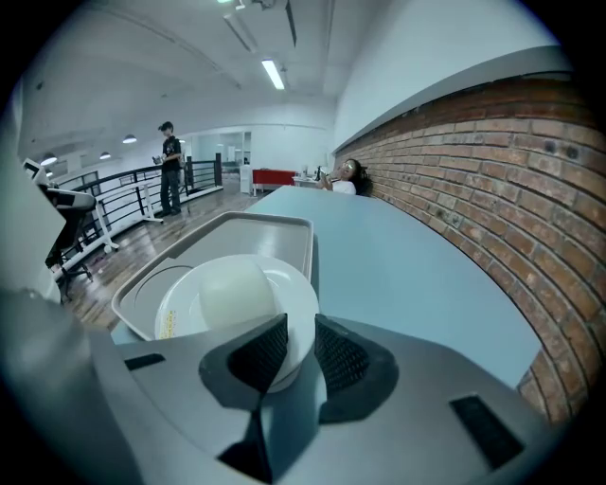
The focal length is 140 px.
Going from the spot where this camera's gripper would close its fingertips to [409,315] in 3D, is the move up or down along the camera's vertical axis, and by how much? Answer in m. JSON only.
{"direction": "down", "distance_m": 0.049}

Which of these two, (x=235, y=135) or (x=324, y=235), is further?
(x=235, y=135)

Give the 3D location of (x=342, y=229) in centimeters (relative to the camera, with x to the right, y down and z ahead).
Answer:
(11.3, -4.2, 40.5)

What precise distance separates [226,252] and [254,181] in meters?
4.02

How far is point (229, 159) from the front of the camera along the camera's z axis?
13.023 feet

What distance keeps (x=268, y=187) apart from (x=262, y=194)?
1.362 feet

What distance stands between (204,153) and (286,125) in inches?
114.42

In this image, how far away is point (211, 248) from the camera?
229 mm

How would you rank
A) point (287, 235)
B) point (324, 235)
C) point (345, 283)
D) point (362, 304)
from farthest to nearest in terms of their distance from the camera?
point (324, 235), point (287, 235), point (345, 283), point (362, 304)

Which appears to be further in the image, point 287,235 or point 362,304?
point 287,235

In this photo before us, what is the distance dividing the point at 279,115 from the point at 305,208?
4.56 metres

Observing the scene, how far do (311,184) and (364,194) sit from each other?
2.395 ft

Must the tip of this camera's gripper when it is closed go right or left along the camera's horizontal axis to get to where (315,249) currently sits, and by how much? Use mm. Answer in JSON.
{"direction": "right", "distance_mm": 33}

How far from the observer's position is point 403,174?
791mm

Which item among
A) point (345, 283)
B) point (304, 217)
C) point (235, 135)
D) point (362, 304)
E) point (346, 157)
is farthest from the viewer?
point (235, 135)

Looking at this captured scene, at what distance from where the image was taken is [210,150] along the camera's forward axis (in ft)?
12.40

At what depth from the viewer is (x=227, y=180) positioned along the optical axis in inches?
170.86

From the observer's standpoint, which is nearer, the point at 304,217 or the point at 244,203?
the point at 304,217

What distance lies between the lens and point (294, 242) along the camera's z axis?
284mm

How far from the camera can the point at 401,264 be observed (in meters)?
0.28

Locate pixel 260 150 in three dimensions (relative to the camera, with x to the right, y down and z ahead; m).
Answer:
(-1.276, -2.846, 3.785)

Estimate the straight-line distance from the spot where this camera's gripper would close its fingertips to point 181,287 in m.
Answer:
0.12

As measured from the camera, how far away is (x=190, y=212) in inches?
95.42

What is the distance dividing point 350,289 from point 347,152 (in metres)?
2.80

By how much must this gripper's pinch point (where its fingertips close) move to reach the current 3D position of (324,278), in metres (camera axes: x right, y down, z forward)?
(0.041, 0.001, 0.116)

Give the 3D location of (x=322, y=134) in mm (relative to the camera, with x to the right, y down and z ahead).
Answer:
(538, -3079, 3405)

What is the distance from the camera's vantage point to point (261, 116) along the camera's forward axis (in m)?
3.32
